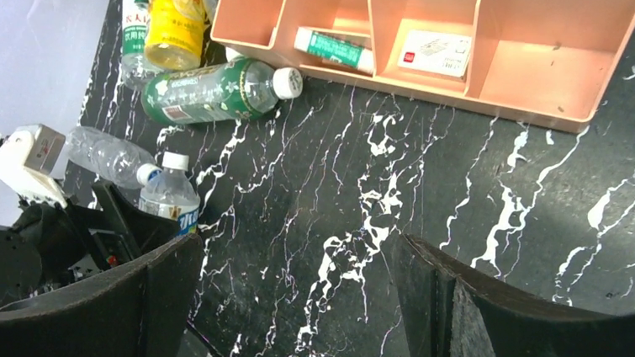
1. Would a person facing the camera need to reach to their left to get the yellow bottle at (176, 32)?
no
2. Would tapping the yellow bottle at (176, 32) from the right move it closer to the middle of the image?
no
